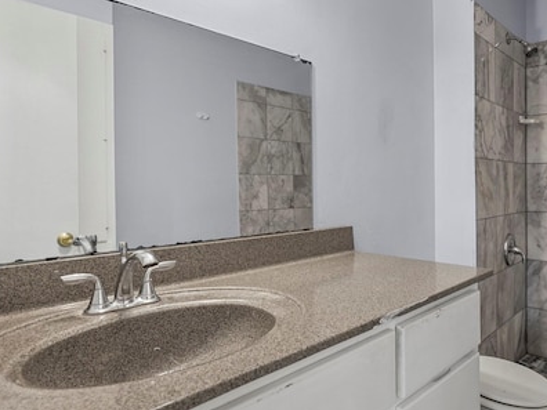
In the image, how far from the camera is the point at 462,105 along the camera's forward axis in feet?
6.48

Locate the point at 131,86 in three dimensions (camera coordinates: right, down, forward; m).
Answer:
(-0.37, -0.32, 1.12)

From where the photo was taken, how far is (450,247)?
80.8 inches

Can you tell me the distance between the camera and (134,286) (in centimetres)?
107

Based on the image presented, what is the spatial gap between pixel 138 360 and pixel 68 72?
0.68 metres

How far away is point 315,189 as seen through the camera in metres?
1.53

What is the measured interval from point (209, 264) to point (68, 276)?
1.37ft

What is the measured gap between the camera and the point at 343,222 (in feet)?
5.35

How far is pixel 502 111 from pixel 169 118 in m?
1.91

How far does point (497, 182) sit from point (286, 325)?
183 centimetres

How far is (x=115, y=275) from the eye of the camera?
1.05m

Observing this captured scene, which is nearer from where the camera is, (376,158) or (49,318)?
(49,318)

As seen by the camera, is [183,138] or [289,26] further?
[289,26]

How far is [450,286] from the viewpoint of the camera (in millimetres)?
1047

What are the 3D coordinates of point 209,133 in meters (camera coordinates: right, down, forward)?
(-0.19, -0.22, 1.27)

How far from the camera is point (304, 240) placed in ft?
4.79

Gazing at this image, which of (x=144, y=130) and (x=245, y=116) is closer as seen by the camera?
(x=144, y=130)

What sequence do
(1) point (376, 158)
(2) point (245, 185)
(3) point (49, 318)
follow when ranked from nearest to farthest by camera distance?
(3) point (49, 318) → (2) point (245, 185) → (1) point (376, 158)

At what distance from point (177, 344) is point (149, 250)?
10.8 inches

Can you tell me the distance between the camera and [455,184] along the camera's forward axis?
2025mm

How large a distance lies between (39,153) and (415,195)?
1.59 meters

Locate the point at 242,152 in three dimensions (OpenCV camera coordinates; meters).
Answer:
(-0.10, -0.18, 1.35)

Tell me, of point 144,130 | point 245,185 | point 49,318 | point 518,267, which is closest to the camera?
point 49,318
